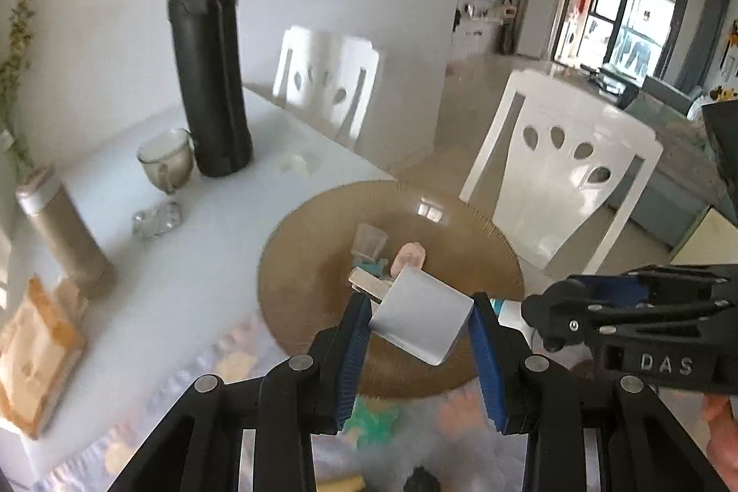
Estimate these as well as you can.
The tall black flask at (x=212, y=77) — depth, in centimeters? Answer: 36.0 cm
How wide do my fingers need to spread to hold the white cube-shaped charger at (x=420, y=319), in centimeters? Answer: 2.9 cm
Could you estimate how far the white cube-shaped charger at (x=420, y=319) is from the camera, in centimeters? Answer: 11.0 cm
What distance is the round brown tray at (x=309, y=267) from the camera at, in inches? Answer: 13.7 in
